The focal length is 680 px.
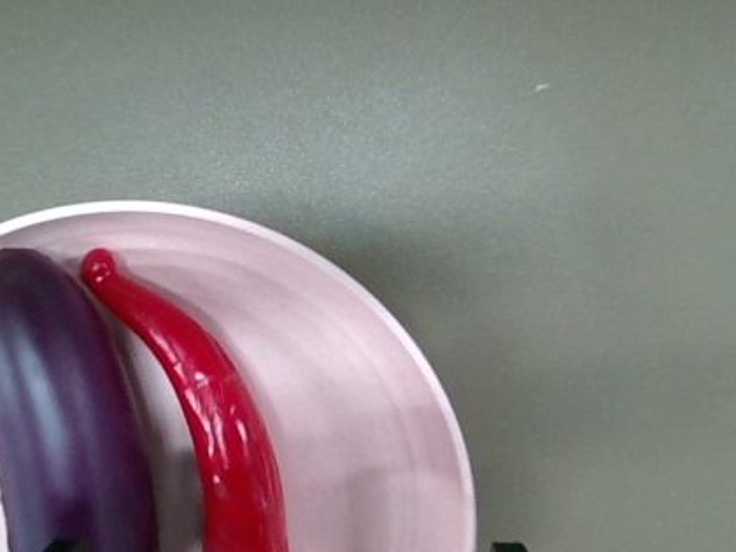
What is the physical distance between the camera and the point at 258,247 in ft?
0.633

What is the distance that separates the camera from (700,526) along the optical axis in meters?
0.240

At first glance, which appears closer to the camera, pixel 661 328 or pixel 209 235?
pixel 209 235

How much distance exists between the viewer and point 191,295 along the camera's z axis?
0.203 meters

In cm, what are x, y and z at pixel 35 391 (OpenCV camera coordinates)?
(-8.5, 3.0, 16.8)

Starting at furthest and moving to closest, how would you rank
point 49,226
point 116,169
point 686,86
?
point 686,86
point 116,169
point 49,226

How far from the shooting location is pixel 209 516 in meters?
0.194

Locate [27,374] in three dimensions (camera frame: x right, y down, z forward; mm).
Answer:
(-87, 25, 168)

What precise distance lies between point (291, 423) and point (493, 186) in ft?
0.327

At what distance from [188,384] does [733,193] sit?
18.8 centimetres

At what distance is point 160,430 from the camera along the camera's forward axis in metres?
0.208

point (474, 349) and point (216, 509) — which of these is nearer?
point (216, 509)

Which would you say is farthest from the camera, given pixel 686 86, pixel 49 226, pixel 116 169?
pixel 686 86

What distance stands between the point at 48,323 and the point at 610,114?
0.601ft

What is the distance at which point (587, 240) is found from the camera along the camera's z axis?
0.228 metres

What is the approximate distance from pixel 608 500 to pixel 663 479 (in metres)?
0.021

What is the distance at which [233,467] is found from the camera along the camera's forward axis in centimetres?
19.3

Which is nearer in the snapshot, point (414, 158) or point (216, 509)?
point (216, 509)

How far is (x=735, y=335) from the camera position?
9.32 inches

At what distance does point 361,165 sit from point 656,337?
0.115m

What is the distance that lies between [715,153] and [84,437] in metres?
0.215

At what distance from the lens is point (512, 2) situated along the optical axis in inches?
8.67

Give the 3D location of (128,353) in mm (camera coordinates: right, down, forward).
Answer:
(-74, 24, 204)
